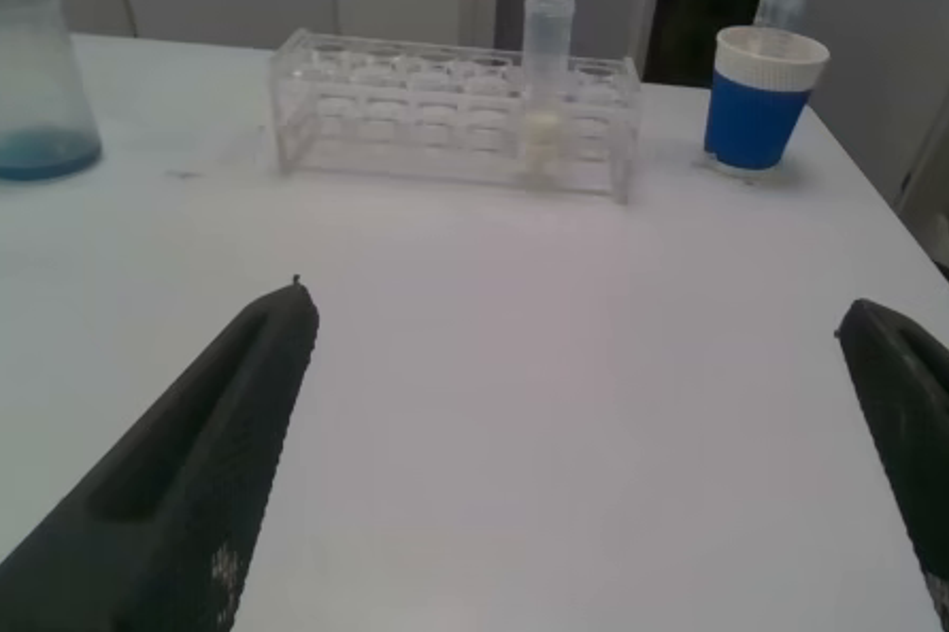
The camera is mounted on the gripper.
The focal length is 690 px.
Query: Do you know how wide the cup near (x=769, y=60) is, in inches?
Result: roughly 2.5 inches
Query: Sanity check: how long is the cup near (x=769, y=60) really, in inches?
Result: roughly 3.9 inches
